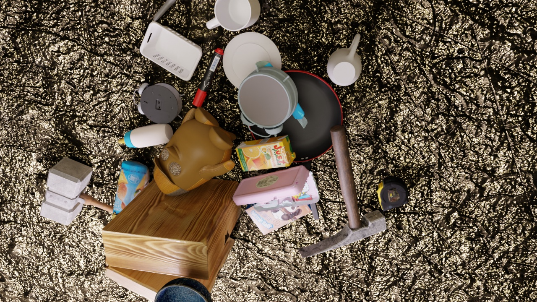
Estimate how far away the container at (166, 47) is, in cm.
86.0
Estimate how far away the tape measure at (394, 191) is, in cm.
90.2
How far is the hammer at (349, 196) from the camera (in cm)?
87.1
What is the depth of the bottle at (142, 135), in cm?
95.9
